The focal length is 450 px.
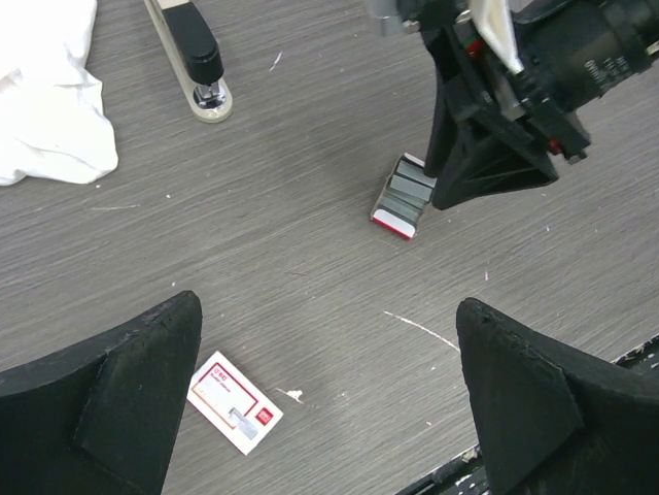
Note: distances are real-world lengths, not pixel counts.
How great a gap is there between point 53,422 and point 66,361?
0.019 meters

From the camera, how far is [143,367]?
103 mm

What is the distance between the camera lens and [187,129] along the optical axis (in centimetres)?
37.9

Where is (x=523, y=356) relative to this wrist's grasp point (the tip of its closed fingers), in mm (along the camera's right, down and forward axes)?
(43, 5, -55)

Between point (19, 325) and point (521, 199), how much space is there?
1.395 ft

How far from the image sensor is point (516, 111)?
193 millimetres

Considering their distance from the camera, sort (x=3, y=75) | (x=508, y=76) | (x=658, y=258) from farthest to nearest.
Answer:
(x=658, y=258), (x=3, y=75), (x=508, y=76)

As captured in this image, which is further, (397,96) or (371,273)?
(397,96)

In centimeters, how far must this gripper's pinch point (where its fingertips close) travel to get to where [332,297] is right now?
21.3

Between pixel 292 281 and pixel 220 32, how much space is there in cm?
23.8

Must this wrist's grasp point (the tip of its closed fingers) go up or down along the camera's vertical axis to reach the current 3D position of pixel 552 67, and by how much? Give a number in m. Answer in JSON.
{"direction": "up", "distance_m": 0.100}

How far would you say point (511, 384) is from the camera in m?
0.101

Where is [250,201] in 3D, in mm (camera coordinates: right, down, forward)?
(-66, -38, 371)

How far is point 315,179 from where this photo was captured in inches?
15.11

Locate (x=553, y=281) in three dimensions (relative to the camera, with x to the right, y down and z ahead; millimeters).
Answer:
(199, 30, 392)

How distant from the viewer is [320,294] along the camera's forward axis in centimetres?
36.1

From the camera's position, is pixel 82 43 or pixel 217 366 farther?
pixel 82 43

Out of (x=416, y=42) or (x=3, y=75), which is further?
(x=416, y=42)

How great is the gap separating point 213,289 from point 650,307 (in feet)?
1.273

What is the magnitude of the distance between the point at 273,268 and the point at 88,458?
281 millimetres

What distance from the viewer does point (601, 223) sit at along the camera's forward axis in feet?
1.355

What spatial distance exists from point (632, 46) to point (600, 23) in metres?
0.017

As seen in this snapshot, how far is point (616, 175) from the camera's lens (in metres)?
0.428

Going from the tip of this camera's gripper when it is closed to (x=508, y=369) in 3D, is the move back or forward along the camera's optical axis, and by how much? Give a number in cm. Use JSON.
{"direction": "back", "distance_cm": 4.6}

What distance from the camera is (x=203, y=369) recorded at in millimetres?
323

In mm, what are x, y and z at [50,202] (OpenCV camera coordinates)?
(-219, -35, 349)

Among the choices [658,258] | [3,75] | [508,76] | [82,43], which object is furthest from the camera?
[658,258]
